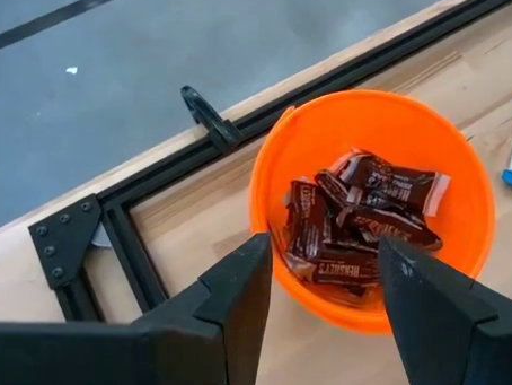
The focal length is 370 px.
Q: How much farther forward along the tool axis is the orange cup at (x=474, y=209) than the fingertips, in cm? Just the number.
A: 11.8
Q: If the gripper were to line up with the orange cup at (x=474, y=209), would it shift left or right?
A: right
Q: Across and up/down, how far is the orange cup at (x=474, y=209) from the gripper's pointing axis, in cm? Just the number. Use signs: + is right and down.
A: (10.4, 3.6)
